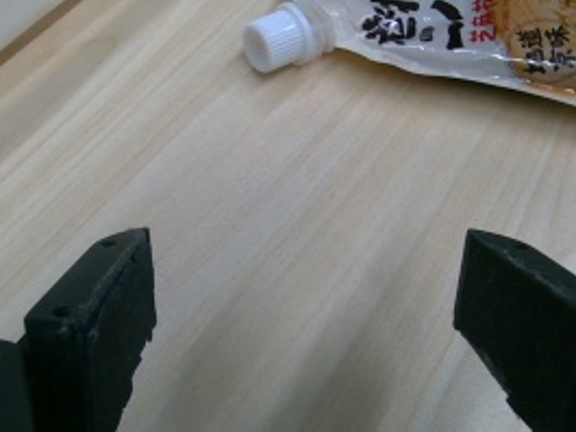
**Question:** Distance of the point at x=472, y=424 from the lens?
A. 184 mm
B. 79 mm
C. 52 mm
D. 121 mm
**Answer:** D

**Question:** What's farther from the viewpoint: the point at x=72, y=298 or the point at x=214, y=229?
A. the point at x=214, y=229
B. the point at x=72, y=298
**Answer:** A

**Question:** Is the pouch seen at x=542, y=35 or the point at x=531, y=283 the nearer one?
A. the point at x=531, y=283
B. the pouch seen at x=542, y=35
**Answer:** A

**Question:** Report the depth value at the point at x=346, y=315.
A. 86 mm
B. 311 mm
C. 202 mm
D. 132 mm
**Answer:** D

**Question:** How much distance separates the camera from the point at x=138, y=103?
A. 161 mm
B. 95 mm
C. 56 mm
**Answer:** A

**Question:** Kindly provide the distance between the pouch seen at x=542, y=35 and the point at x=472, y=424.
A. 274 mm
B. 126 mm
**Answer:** B

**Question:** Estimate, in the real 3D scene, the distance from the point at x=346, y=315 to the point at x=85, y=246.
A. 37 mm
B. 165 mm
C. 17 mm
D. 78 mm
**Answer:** D

